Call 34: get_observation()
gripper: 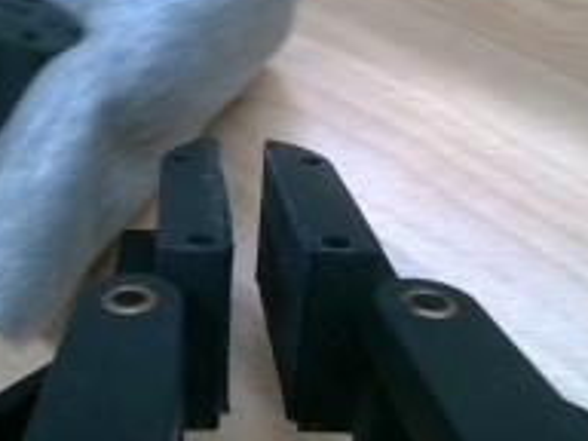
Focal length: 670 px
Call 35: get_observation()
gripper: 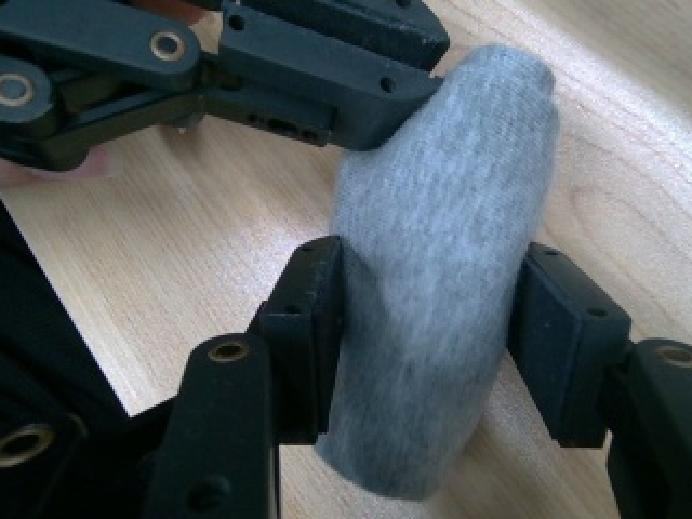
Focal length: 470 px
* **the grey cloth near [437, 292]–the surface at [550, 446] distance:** 6.0 cm
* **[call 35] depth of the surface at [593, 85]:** 10.7 cm
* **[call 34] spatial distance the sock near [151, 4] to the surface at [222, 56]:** 1.4 cm
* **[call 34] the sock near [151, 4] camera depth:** 8.8 cm
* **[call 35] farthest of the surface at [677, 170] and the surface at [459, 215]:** the surface at [677, 170]
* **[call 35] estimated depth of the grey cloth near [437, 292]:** 7.4 cm
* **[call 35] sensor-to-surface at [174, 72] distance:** 7.6 cm
